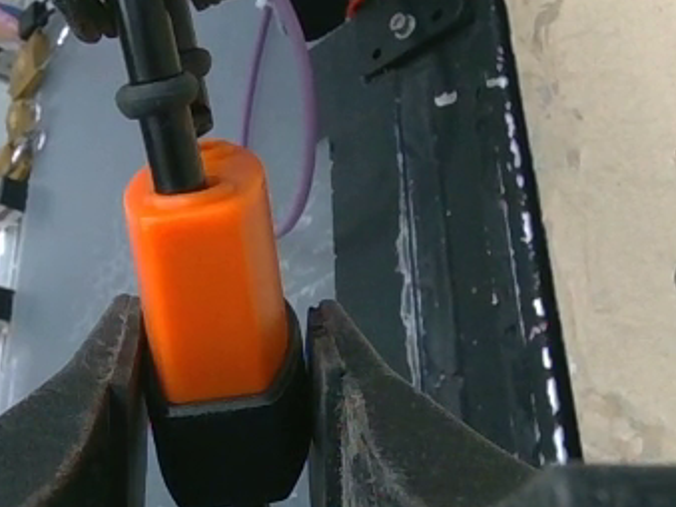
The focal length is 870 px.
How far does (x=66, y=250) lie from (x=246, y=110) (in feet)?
0.78

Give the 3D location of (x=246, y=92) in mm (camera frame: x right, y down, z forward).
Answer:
(-60, -103, 552)

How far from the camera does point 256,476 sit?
120mm

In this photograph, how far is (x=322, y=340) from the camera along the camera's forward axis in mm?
120

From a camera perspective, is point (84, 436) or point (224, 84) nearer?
point (84, 436)

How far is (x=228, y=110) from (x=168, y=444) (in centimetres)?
46.8

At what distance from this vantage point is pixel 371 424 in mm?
91

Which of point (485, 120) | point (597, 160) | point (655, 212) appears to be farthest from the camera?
point (485, 120)

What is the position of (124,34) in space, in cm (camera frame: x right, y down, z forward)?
(-2.5, -2.6, 10.0)

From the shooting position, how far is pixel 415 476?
0.248 ft

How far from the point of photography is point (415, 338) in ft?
1.29

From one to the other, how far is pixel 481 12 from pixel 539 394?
0.19 metres

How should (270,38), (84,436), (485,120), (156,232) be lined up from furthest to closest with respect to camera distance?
(270,38) → (485,120) → (156,232) → (84,436)

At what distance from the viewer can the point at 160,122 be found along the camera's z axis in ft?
0.34

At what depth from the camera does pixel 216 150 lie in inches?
4.50

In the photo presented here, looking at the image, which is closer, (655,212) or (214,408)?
(214,408)

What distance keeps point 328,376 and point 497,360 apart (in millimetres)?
261

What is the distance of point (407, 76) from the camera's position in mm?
446

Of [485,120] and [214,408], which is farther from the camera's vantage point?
[485,120]

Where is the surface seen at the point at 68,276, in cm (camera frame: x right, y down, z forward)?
(-21.5, 1.8, 67.2)

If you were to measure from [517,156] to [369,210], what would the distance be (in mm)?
83

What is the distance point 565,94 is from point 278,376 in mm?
292

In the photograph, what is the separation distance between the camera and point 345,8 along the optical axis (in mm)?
496
